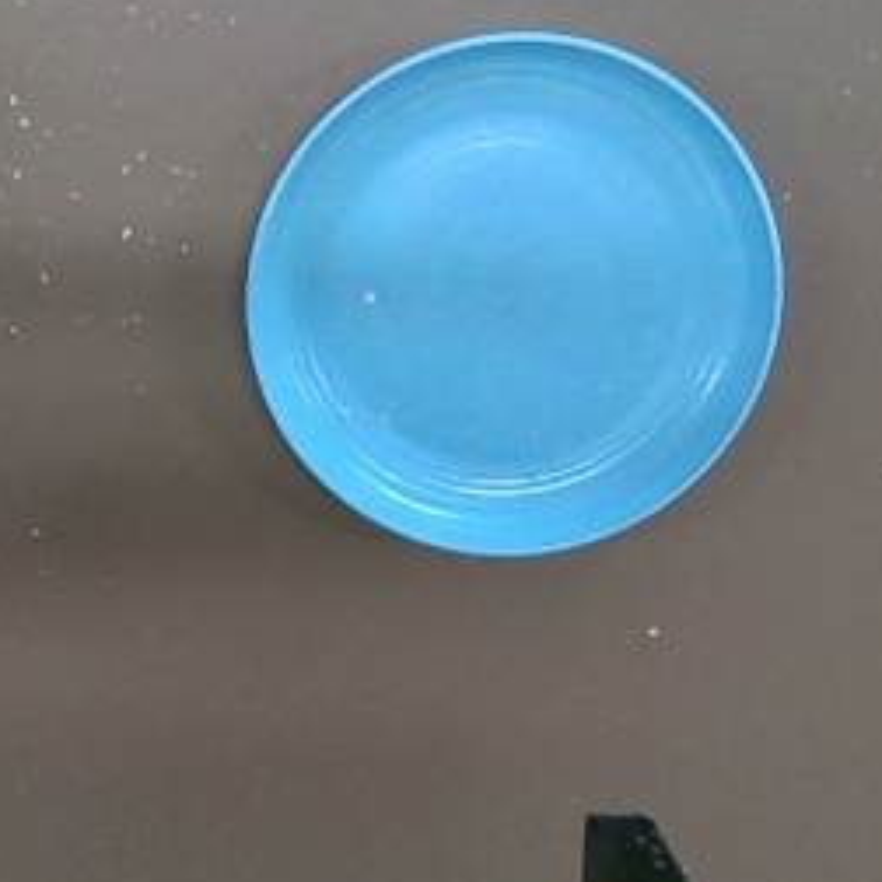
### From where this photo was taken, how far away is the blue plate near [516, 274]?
Somewhere near 51.6 cm.

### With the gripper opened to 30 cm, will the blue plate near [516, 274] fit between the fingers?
Yep

